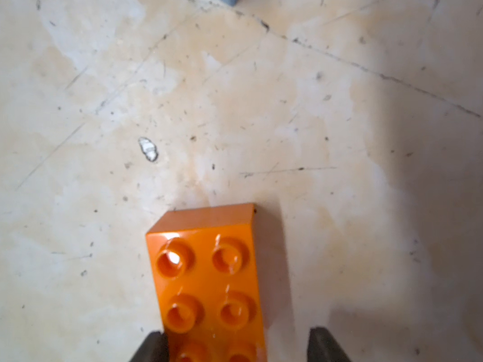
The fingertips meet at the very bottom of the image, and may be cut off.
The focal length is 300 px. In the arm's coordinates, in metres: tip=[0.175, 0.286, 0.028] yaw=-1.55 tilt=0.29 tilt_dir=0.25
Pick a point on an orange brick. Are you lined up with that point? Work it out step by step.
Orange brick: at (210, 290)
Where the gripper would land: (234, 358)
Error right in the image ≈ -0.008 m
Error up in the image ≈ 0.022 m
Image right, in the arm's axes = (cos(yaw), sin(yaw)) = (cos(-1.55), sin(-1.55)) = (0.021, -1.000)
Image up, in the arm's axes = (-sin(yaw), cos(yaw)) = (1.000, 0.021)
Move = error right * image right + error up * image up = -0.008 * (0.021, -1.000) + 0.022 * (1.000, 0.021) = (0.022, 0.008) m
Target = tip + move = (0.175, 0.286) + (0.022, 0.008) = (0.197, 0.294) m
Distance to move = sqrt(0.022^2 + 0.008^2) = 0.023 m
Lined up (within 0.02 m)? 0.023 >= 0.02, so no
